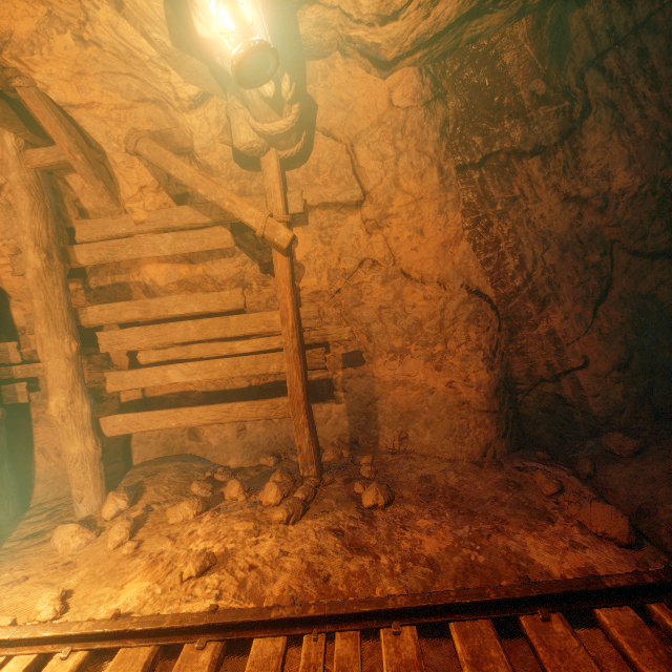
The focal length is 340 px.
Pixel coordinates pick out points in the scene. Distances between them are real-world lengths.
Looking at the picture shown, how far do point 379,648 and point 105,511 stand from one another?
3174 millimetres

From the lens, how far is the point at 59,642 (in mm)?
2146

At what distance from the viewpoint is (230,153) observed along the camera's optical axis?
3633mm

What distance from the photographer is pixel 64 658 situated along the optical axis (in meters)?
2.04

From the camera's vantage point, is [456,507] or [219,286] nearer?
[456,507]

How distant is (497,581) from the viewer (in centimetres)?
241

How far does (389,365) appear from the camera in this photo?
4293 millimetres

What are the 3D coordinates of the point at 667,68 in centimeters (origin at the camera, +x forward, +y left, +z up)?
(358, -353, 285)

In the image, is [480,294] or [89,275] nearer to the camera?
[480,294]

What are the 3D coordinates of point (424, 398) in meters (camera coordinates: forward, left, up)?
(4.08, -1.08, -0.76)

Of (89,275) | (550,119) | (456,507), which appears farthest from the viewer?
(89,275)

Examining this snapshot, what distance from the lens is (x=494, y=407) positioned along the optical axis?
12.6 feet

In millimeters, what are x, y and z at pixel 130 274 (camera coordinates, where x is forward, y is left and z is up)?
(4262, 2604, 779)

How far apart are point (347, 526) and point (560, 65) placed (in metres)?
5.13

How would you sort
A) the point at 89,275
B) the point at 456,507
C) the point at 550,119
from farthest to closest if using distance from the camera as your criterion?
1. the point at 89,275
2. the point at 550,119
3. the point at 456,507

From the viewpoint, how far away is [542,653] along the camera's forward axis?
5.78 feet

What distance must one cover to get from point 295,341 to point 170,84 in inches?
102

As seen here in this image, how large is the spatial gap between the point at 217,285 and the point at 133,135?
5.48 ft

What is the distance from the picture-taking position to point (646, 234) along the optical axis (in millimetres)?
3932

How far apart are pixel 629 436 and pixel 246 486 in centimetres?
415

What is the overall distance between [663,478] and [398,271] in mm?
3160

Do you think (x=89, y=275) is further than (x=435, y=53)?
Yes

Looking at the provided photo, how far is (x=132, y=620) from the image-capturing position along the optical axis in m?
2.17
